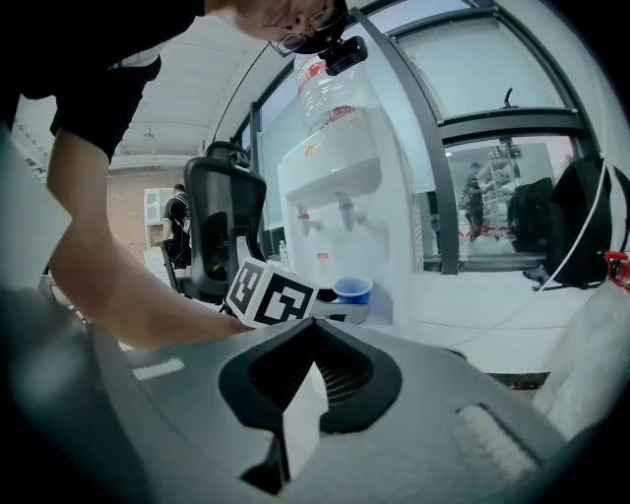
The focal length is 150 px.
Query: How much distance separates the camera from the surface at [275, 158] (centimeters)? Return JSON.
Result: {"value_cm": 135.0}
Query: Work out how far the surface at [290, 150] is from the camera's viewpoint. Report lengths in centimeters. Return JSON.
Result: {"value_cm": 119.1}
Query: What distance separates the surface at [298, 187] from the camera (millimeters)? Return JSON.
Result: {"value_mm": 321}
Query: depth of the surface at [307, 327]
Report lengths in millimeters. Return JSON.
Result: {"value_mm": 92}
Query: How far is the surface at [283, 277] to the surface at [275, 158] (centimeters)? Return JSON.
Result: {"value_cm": 157.5}
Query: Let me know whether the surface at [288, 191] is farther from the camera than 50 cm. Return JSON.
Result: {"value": false}
